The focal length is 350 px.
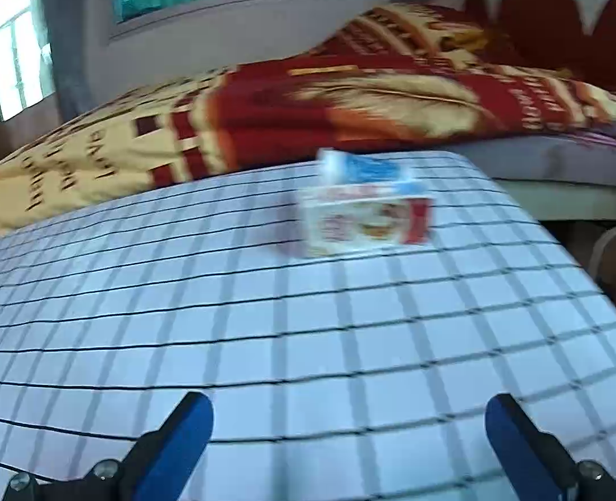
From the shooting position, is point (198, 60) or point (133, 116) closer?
point (133, 116)

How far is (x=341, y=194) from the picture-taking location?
283mm

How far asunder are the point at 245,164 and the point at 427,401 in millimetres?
437

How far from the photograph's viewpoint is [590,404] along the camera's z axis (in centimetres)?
14.2

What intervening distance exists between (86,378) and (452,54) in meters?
1.38

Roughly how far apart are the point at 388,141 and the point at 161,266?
14.61 inches

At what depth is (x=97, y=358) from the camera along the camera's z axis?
23.1cm

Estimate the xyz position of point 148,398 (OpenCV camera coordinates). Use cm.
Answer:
(-10.8, 9.2, 19.7)

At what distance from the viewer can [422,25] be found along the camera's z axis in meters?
1.13

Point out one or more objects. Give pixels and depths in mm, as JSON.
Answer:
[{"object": "small printed carton", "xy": [365, 210], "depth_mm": 277}, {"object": "bed", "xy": [355, 99], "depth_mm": 517}, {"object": "checked worktop", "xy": [299, 367], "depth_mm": 206}]

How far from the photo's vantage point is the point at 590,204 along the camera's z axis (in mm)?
629

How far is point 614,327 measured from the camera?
0.18m

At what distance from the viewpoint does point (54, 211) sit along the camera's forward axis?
511 mm

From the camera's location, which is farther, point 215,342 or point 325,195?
point 325,195

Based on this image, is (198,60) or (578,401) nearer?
(578,401)

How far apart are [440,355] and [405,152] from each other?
1.295 feet

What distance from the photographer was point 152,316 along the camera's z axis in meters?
0.27

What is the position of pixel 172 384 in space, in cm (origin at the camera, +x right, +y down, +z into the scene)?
(-9.1, 8.4, 20.5)
